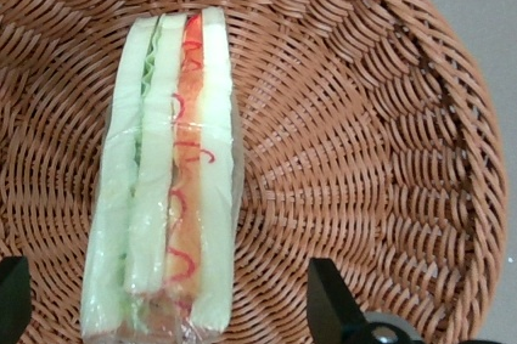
**Suppose I mirror this picture across its vertical axis. Would the basket at (361, 120) then appear on the left or right?**
left

**Were the photo reflected across its horizontal midline, where would the basket at (361, 120) end up, right or left?**
right

